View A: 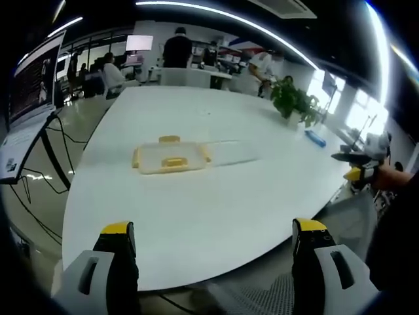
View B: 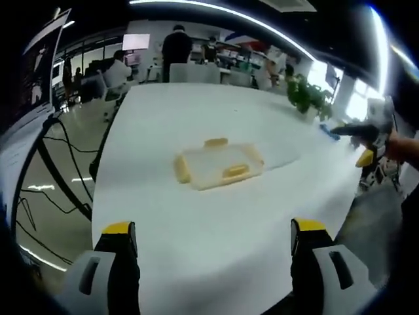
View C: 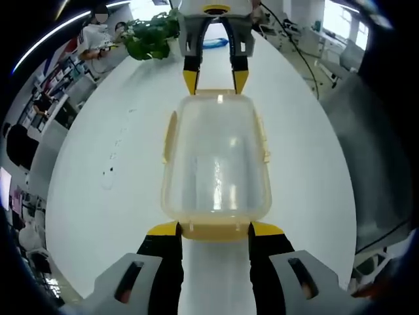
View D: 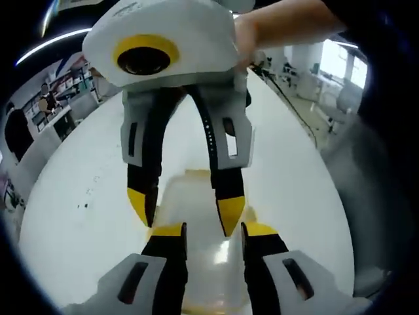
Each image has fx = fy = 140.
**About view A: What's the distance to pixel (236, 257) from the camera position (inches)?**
around 7.7 inches

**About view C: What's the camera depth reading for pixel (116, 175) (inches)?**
around 11.0 inches

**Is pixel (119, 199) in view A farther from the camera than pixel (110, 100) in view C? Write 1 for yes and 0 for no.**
0

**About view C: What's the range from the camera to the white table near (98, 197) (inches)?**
around 10.2 inches

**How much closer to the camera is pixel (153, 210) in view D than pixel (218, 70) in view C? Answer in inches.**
12.3 inches

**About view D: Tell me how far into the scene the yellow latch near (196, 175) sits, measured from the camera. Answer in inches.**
around 11.0 inches

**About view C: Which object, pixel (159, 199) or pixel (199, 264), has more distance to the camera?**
pixel (159, 199)

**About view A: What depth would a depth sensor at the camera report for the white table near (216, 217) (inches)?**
around 10.1 inches

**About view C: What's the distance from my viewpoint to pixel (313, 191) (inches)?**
around 8.3 inches

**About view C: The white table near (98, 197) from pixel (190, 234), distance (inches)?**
around 12.6 inches

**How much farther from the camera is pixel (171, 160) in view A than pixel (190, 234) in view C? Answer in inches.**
7.9 inches

